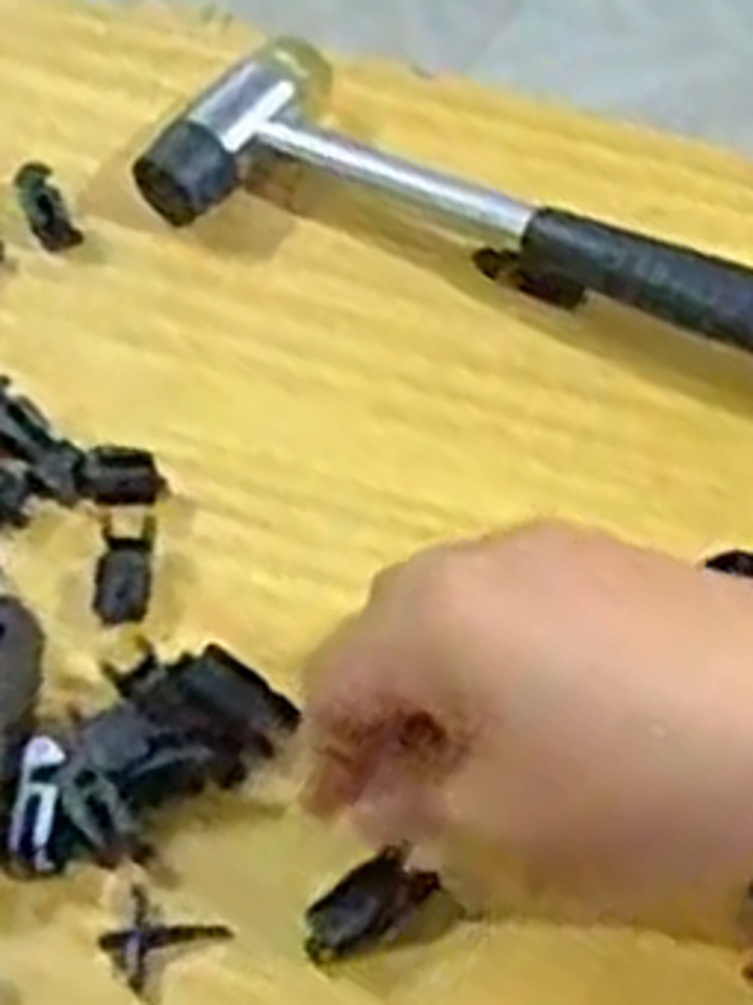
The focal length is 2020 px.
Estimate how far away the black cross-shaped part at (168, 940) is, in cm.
41.1
